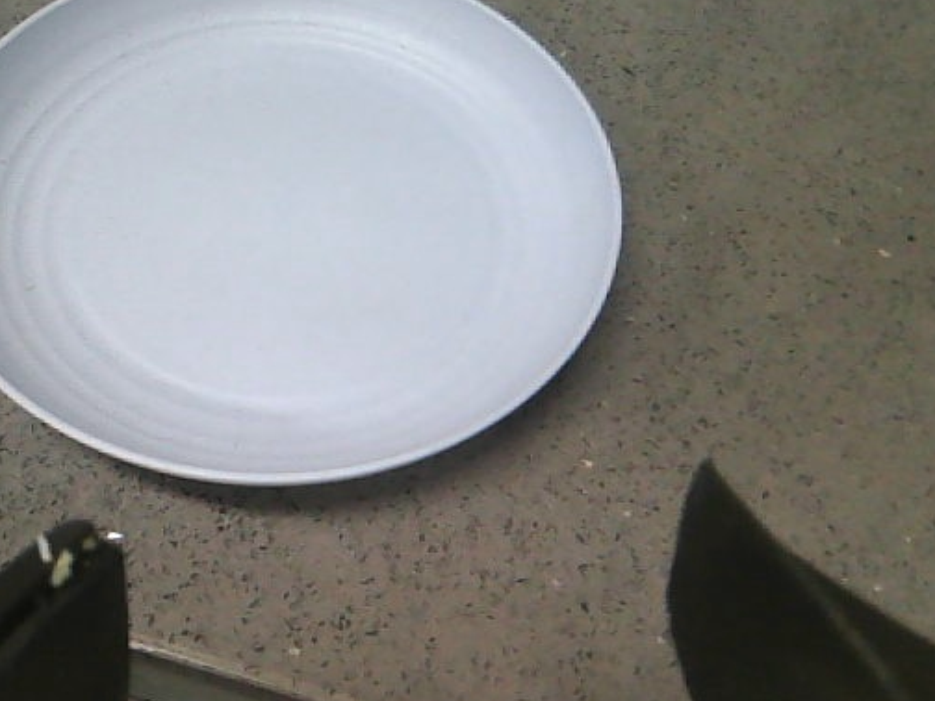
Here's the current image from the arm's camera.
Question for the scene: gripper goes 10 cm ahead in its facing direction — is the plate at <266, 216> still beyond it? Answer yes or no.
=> yes
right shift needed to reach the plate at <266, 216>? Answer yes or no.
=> no
